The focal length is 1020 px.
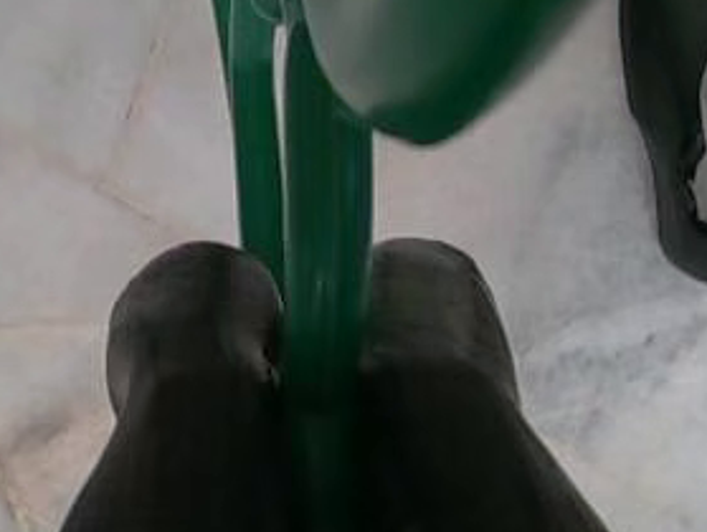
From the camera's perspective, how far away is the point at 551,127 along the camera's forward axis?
58.3 centimetres

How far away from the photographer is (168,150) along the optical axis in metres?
0.59

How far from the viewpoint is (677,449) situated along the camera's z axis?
647mm

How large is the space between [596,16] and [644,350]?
19.8cm

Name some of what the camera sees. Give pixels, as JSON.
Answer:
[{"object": "green hanger", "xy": [290, 31]}]

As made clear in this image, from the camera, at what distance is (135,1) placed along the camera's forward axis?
0.56 m

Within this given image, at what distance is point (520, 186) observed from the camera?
59.5 cm

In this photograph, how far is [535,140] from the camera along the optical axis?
0.59 meters

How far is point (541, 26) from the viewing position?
0.08 m

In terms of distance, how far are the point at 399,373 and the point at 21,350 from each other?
602 mm

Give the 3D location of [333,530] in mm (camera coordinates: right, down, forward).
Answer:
(-1, 17, 67)

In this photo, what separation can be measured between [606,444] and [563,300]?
0.324 ft

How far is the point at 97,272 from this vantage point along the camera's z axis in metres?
0.61

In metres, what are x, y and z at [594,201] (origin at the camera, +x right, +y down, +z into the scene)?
(0.133, -0.036, 0.598)

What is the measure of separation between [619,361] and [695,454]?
3.04 inches
